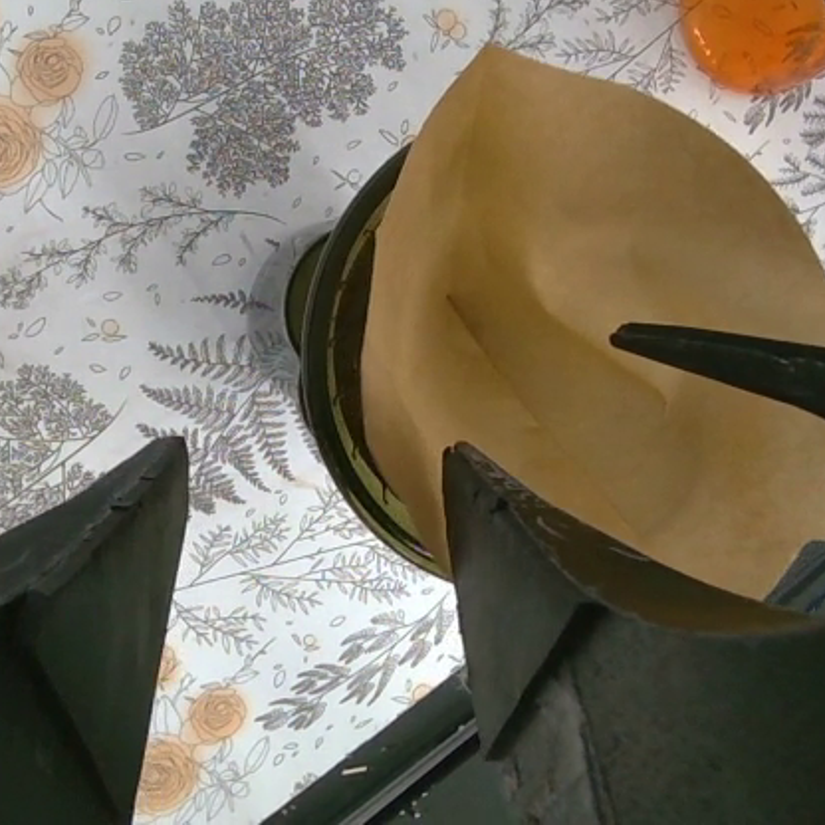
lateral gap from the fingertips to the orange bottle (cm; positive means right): 20
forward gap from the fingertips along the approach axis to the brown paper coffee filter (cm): 4
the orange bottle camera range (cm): 35
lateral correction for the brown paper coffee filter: right
